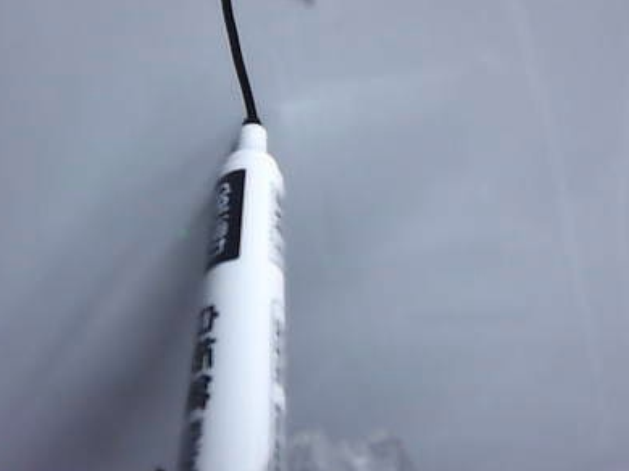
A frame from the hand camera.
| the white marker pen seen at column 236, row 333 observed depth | 12.4cm |
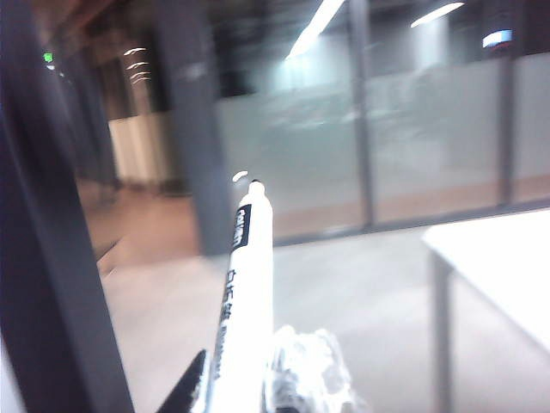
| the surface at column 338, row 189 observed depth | 303.7cm |
